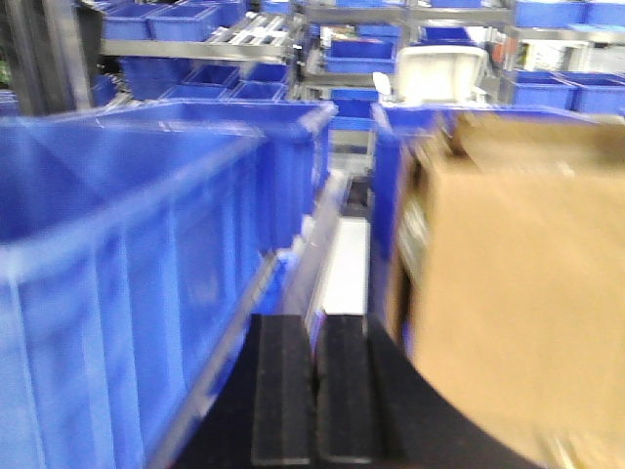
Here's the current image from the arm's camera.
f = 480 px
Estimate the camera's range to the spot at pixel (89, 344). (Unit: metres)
0.235m
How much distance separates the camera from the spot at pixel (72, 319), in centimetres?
21.9cm
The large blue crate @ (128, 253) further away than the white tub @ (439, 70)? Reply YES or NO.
NO
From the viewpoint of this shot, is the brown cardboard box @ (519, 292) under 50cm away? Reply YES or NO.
YES
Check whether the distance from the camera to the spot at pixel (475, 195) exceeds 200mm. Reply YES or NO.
YES
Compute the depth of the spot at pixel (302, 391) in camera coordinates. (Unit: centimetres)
8.8cm
